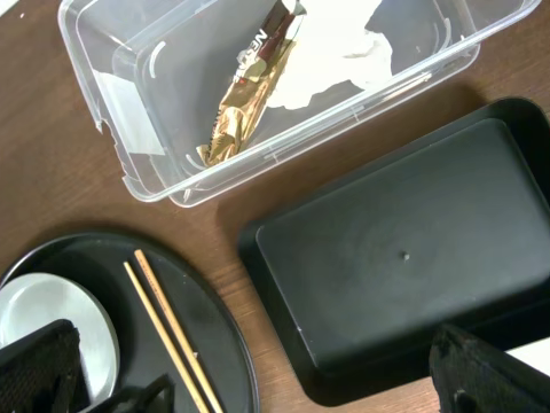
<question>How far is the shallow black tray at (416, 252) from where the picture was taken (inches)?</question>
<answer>13.9 in.</answer>
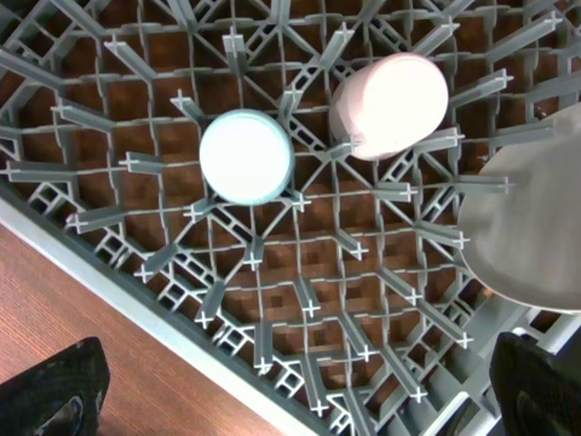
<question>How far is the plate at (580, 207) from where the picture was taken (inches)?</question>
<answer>10.9 in.</answer>
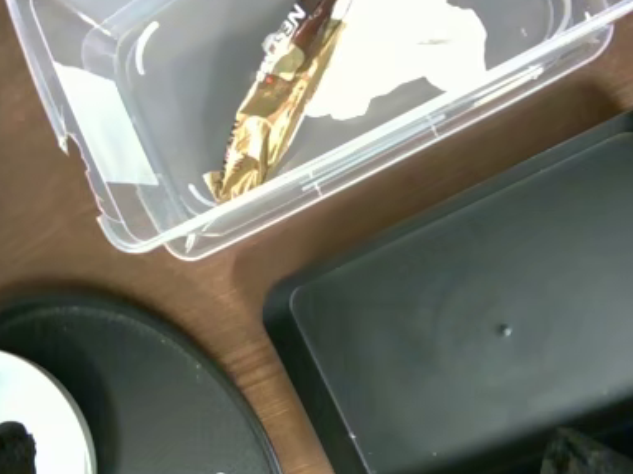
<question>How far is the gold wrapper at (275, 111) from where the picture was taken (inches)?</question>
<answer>13.2 in.</answer>
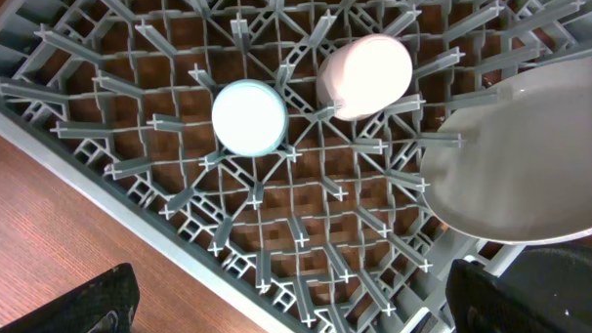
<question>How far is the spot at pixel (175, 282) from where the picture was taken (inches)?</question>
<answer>14.2 in.</answer>
